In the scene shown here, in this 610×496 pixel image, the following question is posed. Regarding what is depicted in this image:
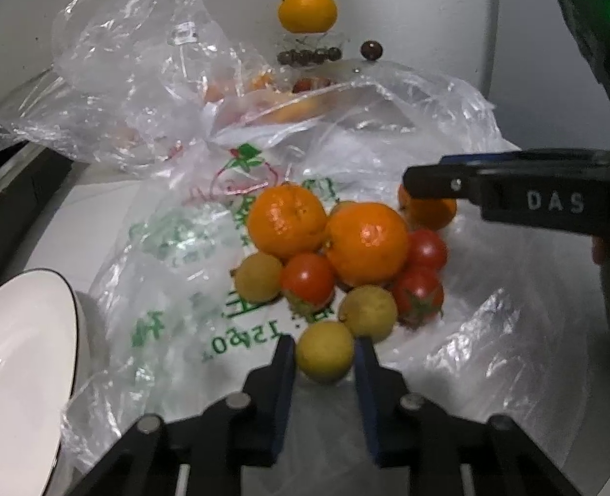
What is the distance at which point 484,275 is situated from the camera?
0.508ft

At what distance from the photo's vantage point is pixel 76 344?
10.1 cm

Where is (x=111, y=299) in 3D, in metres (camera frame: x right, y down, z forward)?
(-0.117, 0.028, 0.151)

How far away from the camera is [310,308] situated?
13.9 centimetres

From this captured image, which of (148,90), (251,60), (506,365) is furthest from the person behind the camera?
(251,60)

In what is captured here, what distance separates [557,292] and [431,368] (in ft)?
0.36

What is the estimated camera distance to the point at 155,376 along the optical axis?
0.395ft

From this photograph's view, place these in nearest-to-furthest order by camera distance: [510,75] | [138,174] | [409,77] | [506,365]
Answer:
[506,365] → [409,77] → [138,174] → [510,75]

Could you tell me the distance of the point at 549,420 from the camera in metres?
0.09

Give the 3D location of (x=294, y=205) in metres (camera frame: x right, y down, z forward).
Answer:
(-0.005, -0.022, 0.154)

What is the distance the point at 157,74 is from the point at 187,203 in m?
0.16

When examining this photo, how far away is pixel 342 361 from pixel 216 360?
0.201 ft

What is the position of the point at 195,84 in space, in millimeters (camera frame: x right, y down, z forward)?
(-112, -167, 256)

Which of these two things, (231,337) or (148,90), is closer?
(231,337)

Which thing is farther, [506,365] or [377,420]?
[506,365]

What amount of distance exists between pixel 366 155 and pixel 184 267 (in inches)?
6.04

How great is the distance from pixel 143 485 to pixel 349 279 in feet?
0.39

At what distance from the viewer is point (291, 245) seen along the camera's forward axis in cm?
15.1

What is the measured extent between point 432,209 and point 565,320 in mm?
110

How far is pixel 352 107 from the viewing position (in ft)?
0.65

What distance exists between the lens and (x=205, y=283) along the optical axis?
16.3 centimetres

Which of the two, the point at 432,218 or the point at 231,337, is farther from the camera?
the point at 432,218

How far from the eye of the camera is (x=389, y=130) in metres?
0.20
